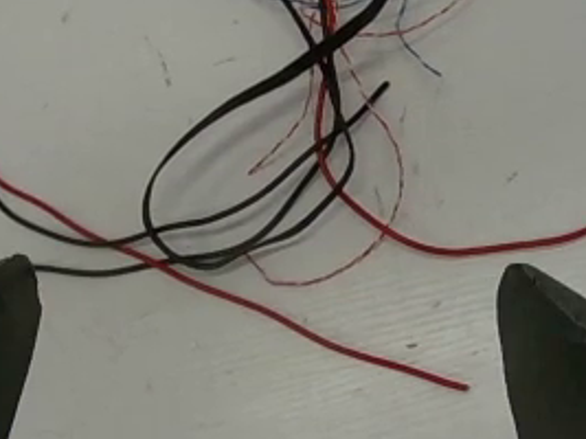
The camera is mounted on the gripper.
How far off is pixel (178, 350) from whoever took this picture? Tell me briefly. -> About 41.8 cm.
i need the depth for pixel (73, 376)
Tell me briefly. -> 42.5 cm.
depth from camera for pixel (229, 409)
Tell me briefly. -> Looks like 40.7 cm.
camera to pixel (505, 163) distance pls
Tell me briefly. -> Looks like 40.7 cm.
